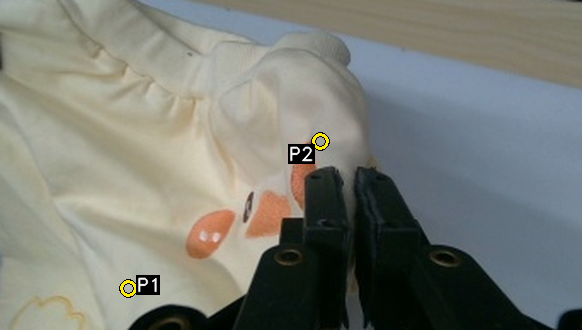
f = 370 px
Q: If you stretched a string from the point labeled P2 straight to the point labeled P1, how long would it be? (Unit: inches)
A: I get 4.6 in.
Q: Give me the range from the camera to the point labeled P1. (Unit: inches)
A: It's roughly 6.9 in from the lens.
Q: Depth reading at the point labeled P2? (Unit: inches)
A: It's roughly 5.1 in from the lens.
